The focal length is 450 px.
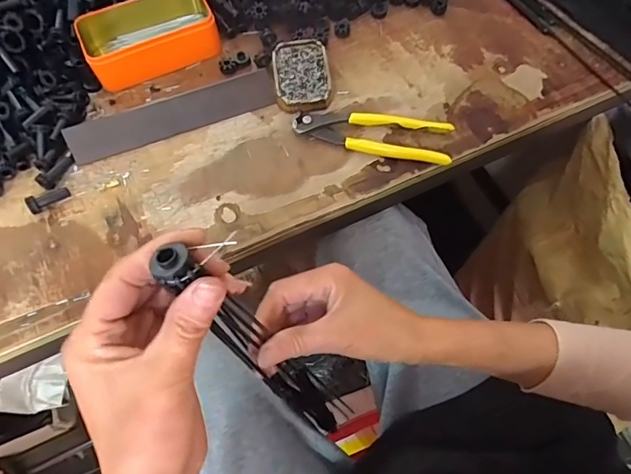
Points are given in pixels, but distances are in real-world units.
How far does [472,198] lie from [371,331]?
922 mm

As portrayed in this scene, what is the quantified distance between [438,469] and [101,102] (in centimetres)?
52.5

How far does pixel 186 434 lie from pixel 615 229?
0.484 metres

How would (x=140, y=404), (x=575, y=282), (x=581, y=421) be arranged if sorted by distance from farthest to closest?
(x=575, y=282)
(x=581, y=421)
(x=140, y=404)

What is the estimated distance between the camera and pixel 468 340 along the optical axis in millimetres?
341

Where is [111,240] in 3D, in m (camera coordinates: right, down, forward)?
(-0.195, 0.003, 0.434)

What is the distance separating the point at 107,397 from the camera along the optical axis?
0.216 meters

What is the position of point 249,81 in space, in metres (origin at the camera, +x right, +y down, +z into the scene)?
(-0.071, -0.168, 0.483)

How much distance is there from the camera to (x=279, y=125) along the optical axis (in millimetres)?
483

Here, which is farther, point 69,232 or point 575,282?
point 575,282

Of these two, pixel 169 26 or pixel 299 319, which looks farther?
pixel 169 26

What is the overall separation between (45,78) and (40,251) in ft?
0.642

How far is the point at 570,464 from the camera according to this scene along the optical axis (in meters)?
0.487

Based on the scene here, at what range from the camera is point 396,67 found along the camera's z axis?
0.507 meters

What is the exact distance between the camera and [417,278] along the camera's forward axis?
1.550 ft

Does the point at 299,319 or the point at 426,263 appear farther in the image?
the point at 426,263

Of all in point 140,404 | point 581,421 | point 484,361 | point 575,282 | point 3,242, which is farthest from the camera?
point 575,282

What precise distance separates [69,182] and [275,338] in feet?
0.965

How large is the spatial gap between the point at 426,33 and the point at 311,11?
139 millimetres

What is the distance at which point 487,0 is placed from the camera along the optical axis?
53.0cm

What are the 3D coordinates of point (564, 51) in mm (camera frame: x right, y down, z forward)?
(281, -209, 496)

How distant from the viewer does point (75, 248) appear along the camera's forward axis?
43.1 cm

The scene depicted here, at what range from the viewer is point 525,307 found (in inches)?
26.34
